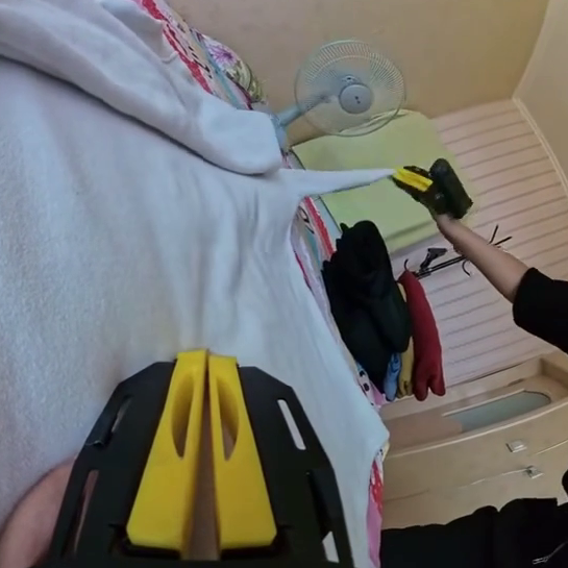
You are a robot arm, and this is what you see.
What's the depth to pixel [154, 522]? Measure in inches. roughly 1.8 in
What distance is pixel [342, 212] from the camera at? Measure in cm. roughly 230.3 cm
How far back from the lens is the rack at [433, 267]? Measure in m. roughly 2.334 m
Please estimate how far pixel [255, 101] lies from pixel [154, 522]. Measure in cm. roughly 161.5 cm
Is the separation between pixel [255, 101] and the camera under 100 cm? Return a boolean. false
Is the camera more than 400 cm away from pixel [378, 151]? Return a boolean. false
